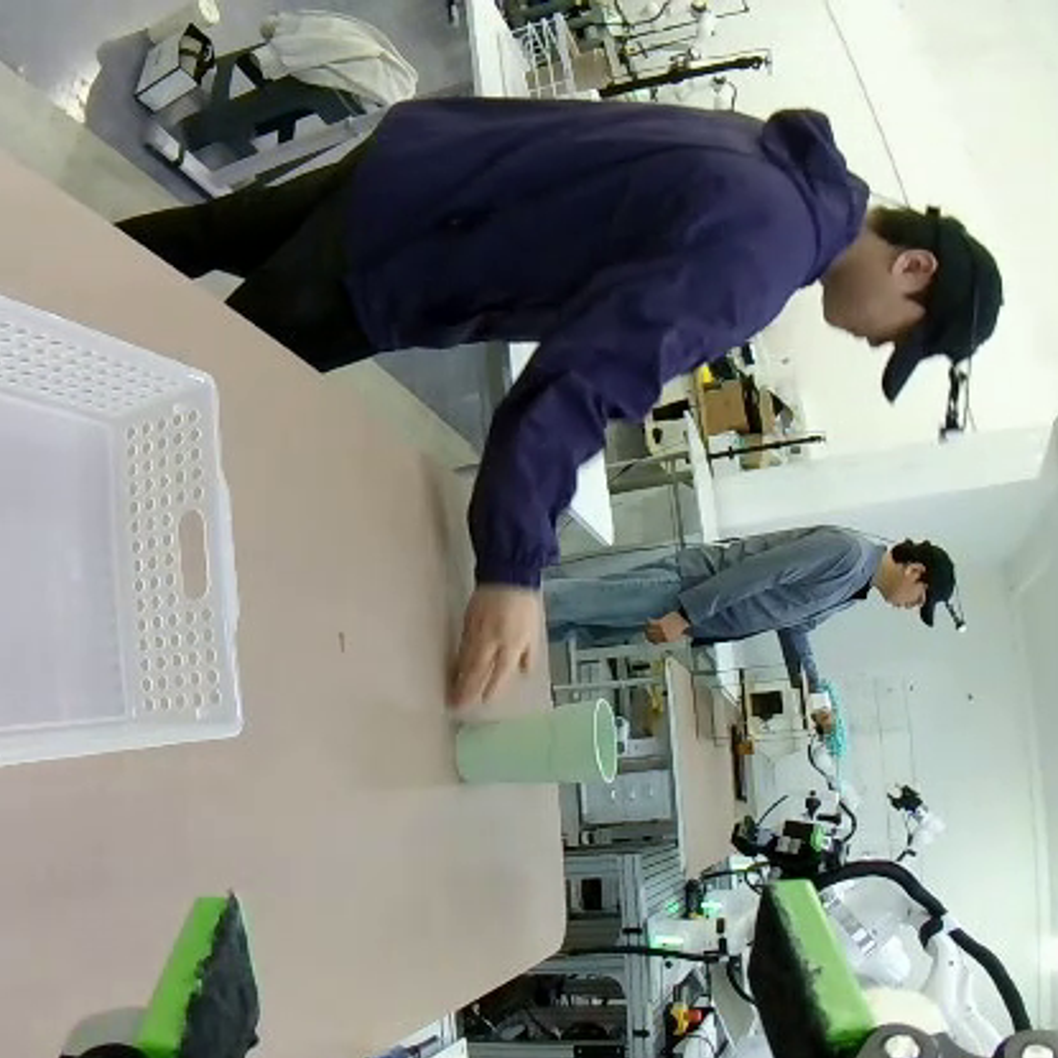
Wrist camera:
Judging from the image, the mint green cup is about 0.161m long.
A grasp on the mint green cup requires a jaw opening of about 0.068m.
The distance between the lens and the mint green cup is 0.917m.
